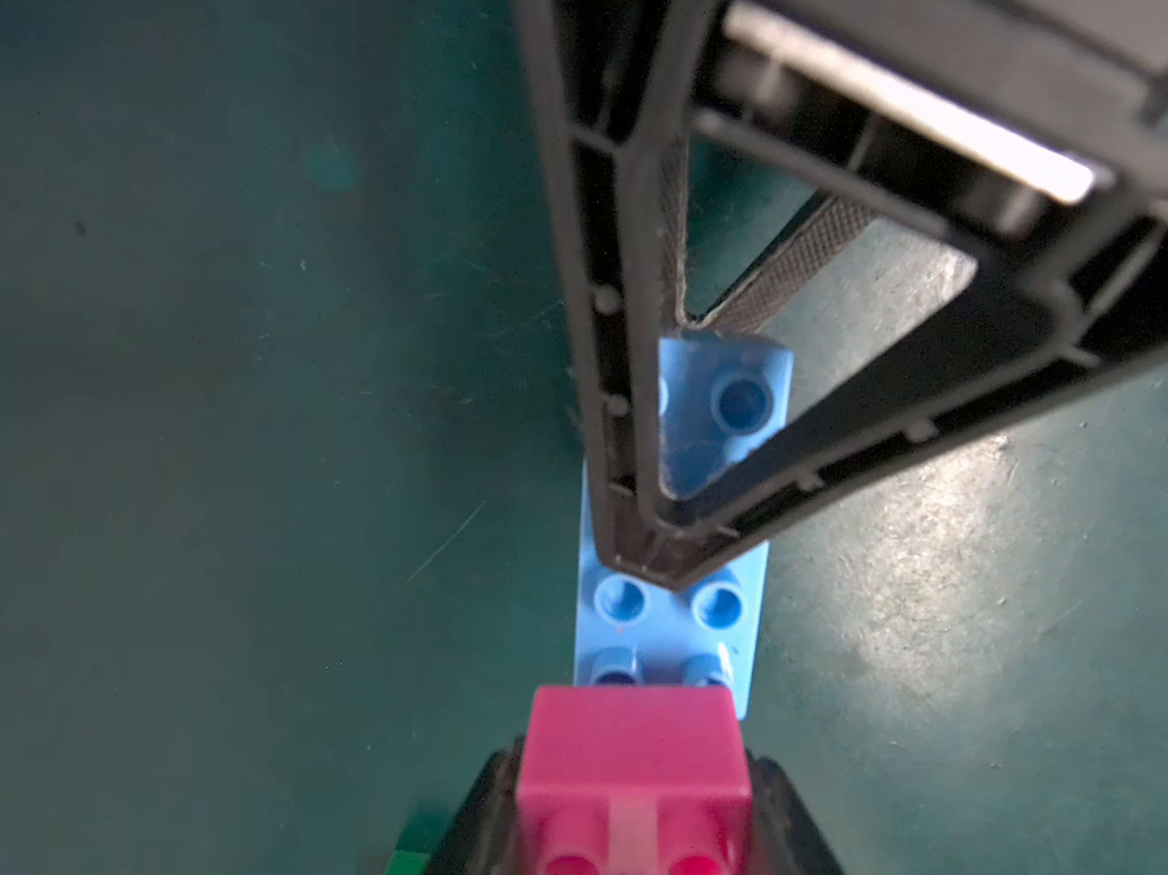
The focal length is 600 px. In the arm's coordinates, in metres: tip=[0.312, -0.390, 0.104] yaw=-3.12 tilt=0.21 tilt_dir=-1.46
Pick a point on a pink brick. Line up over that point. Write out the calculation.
Pink brick: at (634, 827)
Where the gripper would land: (641, 796)
Error right in the image ≈ -0.001 m
Error up in the image ≈ 0.007 m (as if seen from straight overhead; perspective puts the point's pixel below the landing spot)
Image right, in the arm's axes = (cos(yaw), sin(yaw)) = (cos(-3.12), sin(-3.12)) = (-1.000, -0.022)
Image up, in the arm's axes = (-sin(yaw), cos(yaw)) = (0.022, -1.000)
Move = error right × image right + error up × image up = -0.001 × (-1.000, -0.022) + 0.007 × (0.022, -1.000) = (0.001, -0.007) m
Target = tip + move = (0.312, -0.390) + (0.001, -0.007) = (0.313, -0.397) m
Distance to move = √(0.001² + (-0.007)²) = 0.007 m
Lined up before moving (within 0.02 m)? 0.007 < 0.02, so yes
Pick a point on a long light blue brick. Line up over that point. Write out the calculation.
Long light blue brick: at (668, 621)
Where the gripper would land: (641, 796)
Error right in the image ≈ 0.004 m
Error up in the image ≈ 0.018 m
Image right, in the arm's axes = (cos(yaw), sin(yaw)) = (cos(-3.12), sin(-3.12)) = (-1.000, -0.022)
Image up, in the arm's axes = (-sin(yaw), cos(yaw)) = (0.022, -1.000)
Move = error right × image right + error up × image up = 0.004 × (-1.000, -0.022) + 0.018 × (0.022, -1.000) = (-0.004, -0.018) m
Target = tip + move = (0.312, -0.390) + (-0.004, -0.018) = (0.308, -0.408) m
Distance to move = √((-0.004)² + (-0.018)²) = 0.018 m
Lined up before moving (within 0.02 m)? 0.018 < 0.02, so yes
